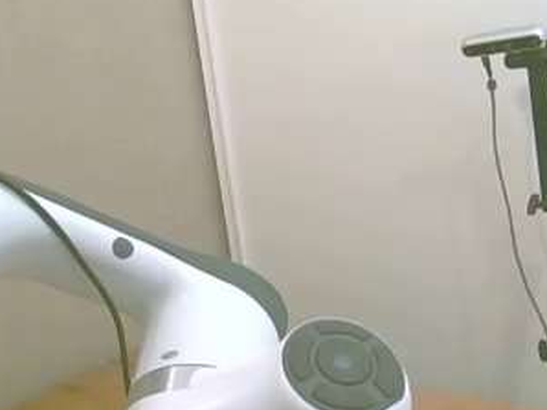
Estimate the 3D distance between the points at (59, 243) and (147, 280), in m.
0.064
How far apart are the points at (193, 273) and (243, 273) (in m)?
0.035
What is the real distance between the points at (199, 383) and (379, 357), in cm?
10.6
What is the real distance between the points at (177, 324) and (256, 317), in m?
0.053
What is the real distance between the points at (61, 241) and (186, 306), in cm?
9.0
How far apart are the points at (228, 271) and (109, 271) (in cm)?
8.1
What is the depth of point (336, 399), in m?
0.384
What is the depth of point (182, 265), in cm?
48.9
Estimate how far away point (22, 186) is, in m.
0.438
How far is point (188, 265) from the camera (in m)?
0.491
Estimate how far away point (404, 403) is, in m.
0.405
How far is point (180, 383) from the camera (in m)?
0.427
